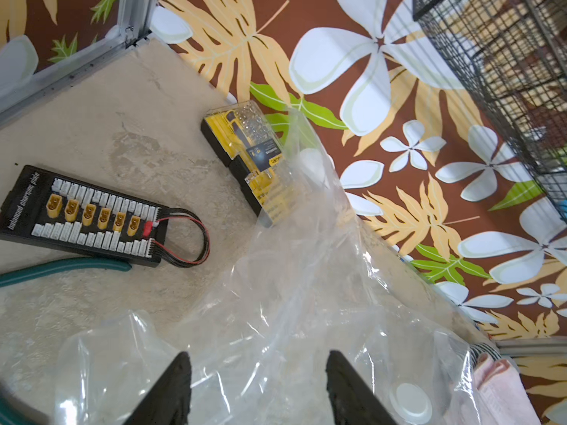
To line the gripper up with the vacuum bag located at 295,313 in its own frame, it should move 4.7 cm to the right and 19.5 cm down.
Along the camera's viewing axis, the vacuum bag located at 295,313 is 37.7 cm out.
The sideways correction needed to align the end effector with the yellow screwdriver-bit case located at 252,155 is 1.7 cm to the left.
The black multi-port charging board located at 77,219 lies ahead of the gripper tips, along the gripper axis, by 16.4 cm.
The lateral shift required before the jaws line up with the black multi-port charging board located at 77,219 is 18.4 cm to the left.
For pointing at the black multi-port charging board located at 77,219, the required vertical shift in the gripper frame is down.
